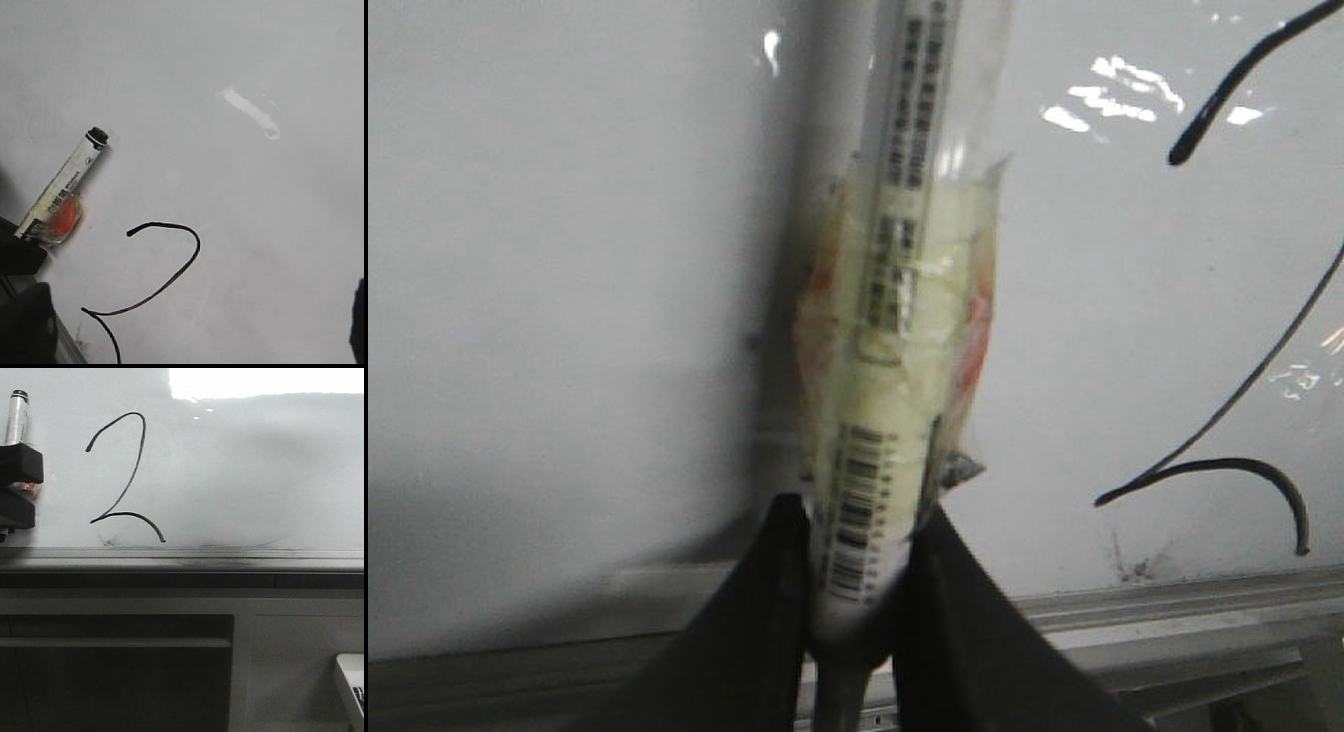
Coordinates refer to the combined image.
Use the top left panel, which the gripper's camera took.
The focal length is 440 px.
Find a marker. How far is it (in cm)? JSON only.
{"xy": [66, 189], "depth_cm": 32.9}
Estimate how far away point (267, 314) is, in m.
0.26
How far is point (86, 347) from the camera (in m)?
0.32
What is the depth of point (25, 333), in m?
0.09
